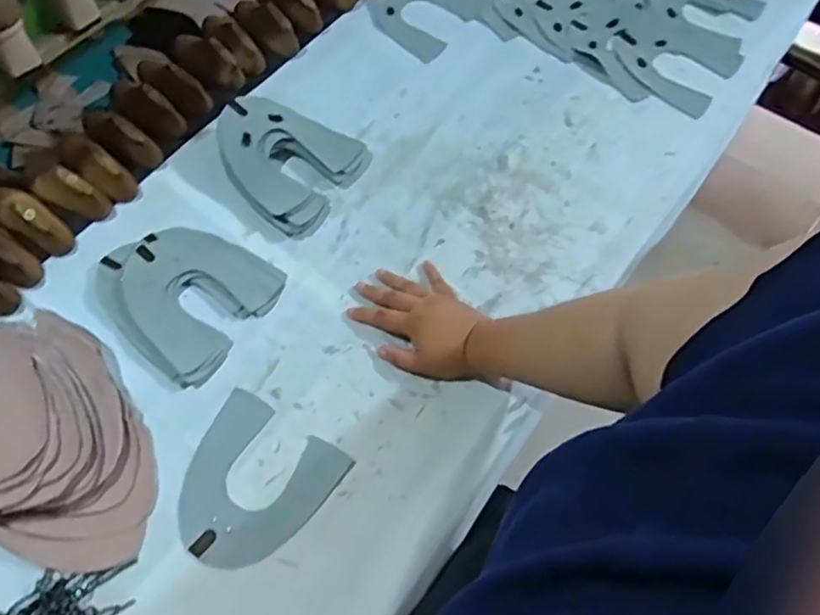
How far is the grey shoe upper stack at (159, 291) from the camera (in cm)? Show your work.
Edge pixels: (103, 257), (222, 363)
True size ≈ 19.1 cm
Apparent size = √((222 - 103)² + (363 - 257)²) = 159 px
Focal length ≈ 640 px
Depth = focal length · true size / apparent size = 640 · 19.1 / 159 = 76.9 cm
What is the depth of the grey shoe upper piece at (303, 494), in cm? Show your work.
Edge pixels: (273, 409), (187, 546)
True size ≈ 16.9 cm
Apparent size = √((273 - 187)² + (546 - 409)²) = 162 px
Depth = focal length · true size / apparent size = 640 · 16.9 / 162 = 66.8 cm
